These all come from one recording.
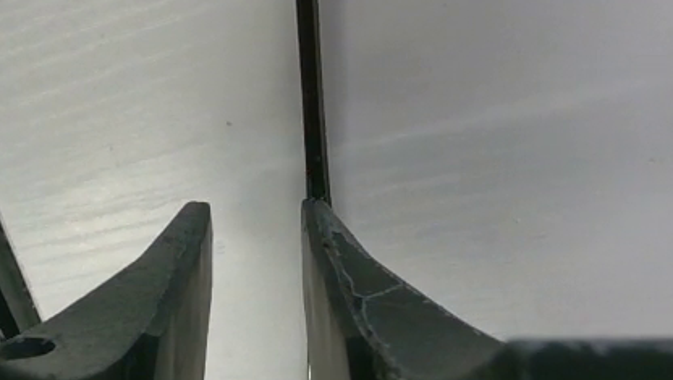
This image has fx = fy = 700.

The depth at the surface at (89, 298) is 9 cm.
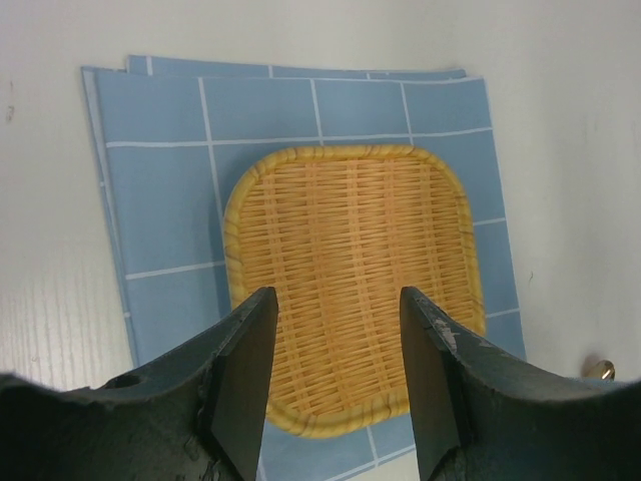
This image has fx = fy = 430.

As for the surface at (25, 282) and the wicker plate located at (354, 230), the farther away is the wicker plate located at (354, 230).
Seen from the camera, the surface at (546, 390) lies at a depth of 6 cm.
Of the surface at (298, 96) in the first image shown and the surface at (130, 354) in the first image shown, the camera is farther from the surface at (298, 96) in the first image shown.
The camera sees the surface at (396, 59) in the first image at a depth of 16 cm.
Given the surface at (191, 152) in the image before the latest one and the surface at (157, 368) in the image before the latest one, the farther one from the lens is the surface at (191, 152) in the image before the latest one.
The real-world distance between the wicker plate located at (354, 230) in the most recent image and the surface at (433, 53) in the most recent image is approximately 19 cm.
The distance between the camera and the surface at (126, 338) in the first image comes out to 8 cm.
